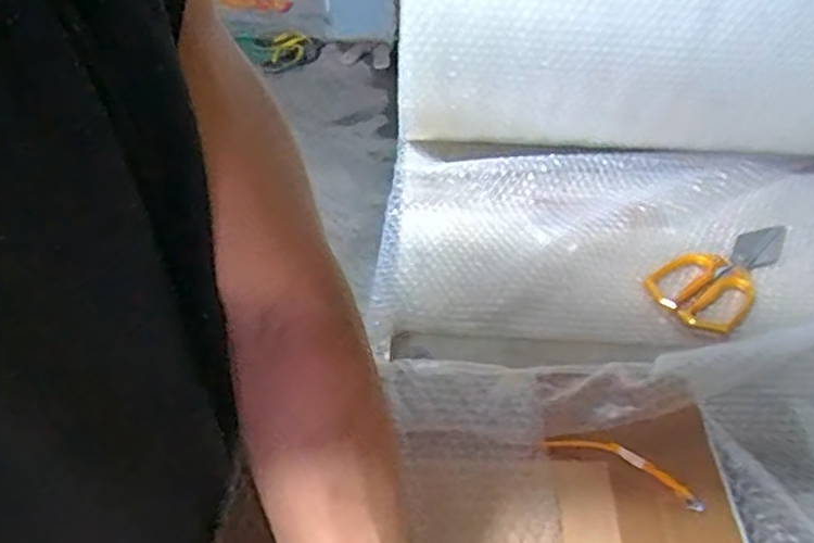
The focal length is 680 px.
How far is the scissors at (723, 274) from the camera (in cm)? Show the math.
Opposite edges: (642, 284), (786, 234)
Physical size across the view ≈ 17.0 cm
Size in the image = sqrt((786 - 642)^2 + (284 - 234)^2) = 152 px
Depth = focal length * physical size / size in the image = 680 * 17.0 / 152 = 76.1 cm
